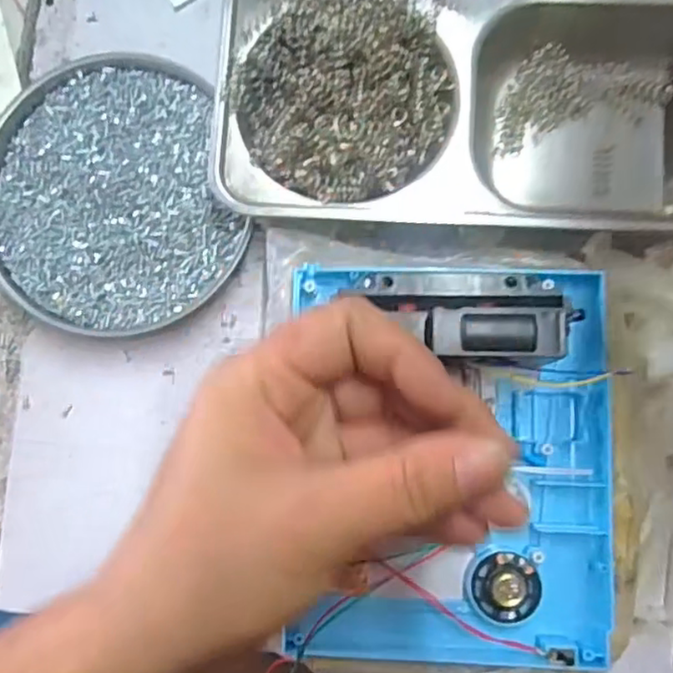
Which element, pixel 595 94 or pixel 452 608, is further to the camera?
pixel 595 94

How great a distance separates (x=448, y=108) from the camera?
0.969ft

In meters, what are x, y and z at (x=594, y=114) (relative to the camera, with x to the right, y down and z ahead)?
(0.126, -0.108, 0.325)

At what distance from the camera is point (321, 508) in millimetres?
162

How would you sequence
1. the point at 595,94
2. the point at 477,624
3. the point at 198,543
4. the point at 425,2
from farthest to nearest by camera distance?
the point at 595,94, the point at 425,2, the point at 477,624, the point at 198,543

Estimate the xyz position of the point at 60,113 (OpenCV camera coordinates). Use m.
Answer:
(-0.138, -0.111, 0.315)

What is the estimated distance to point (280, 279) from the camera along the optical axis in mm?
286

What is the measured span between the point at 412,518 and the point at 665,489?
0.603ft

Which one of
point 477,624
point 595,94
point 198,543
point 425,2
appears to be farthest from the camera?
point 595,94

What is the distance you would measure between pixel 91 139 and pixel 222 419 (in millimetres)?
208

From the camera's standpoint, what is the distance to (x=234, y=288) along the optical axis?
0.321 metres

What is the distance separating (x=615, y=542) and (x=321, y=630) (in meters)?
0.126

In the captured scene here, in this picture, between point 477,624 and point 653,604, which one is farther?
point 653,604

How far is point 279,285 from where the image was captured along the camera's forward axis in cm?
28.6

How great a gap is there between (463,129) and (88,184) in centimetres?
18.4

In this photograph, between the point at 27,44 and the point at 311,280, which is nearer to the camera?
the point at 311,280

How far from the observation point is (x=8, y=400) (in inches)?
12.36

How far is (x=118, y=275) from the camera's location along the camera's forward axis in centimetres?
31.4

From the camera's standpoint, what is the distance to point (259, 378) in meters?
0.180

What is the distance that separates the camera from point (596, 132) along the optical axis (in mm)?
324

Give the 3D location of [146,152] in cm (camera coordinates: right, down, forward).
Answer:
(-9.6, -9.2, 31.8)

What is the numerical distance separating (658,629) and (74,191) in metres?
0.351

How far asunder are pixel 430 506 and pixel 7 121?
0.920 ft
